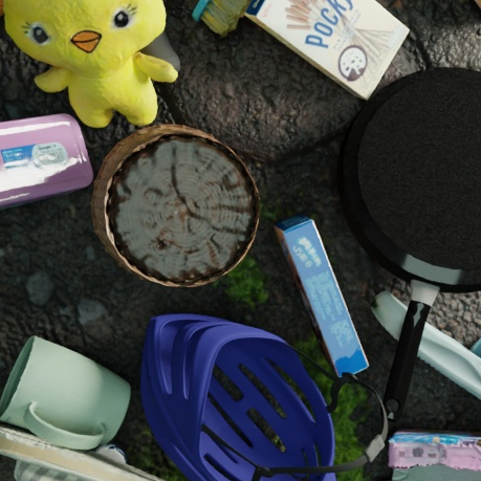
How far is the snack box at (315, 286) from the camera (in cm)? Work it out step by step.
Edge pixels: (291, 217), (354, 374)
Real span ≈ 16.4 cm
Span in pixels = √((354 - 291)² + (374 - 217)²) = 169 px
Focal length ≈ 960 px
Depth = focal length × real span / span in pixels = 960 × 16.4 / 169 = 93.2 cm
